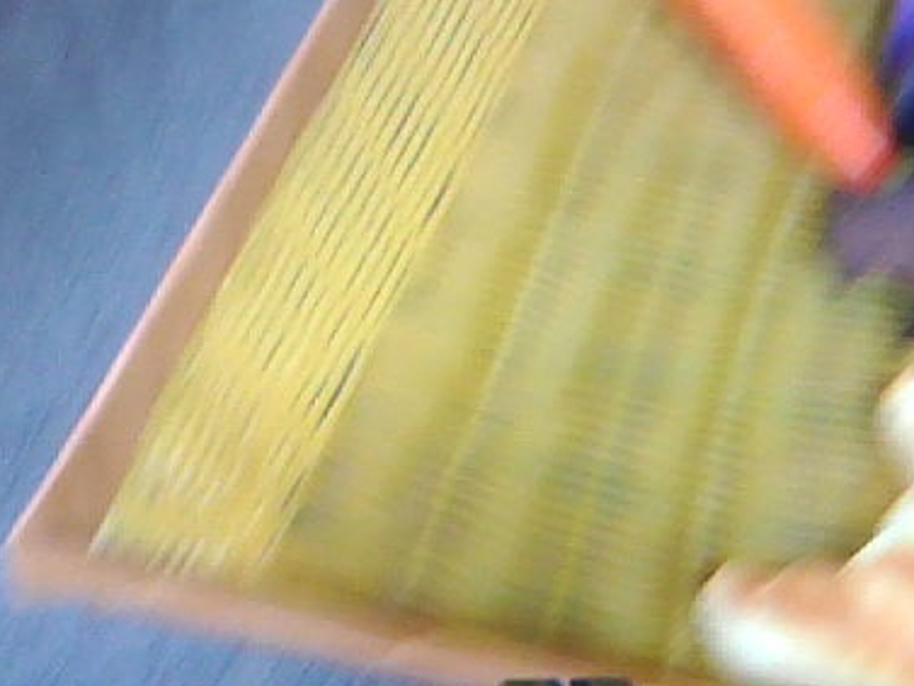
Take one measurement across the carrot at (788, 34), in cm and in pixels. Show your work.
True size ~ 3.4 cm
Edge pixels: (736, 69), (823, 12)
Size in pixels = sqrt((823 - 736)**2 + (69 - 12)**2) = 104 px
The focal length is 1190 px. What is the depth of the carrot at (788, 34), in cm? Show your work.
Distance from the camera = focal length * true size / size in pixels = 1190 * 3.4 / 104 = 38.9 cm
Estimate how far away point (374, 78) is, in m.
0.349
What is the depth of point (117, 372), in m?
0.267
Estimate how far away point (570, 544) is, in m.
0.326
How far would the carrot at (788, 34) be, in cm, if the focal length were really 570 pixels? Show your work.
Distance from the camera = focal length * true size / size in pixels = 570 * 3.4 / 104 = 18.6 cm
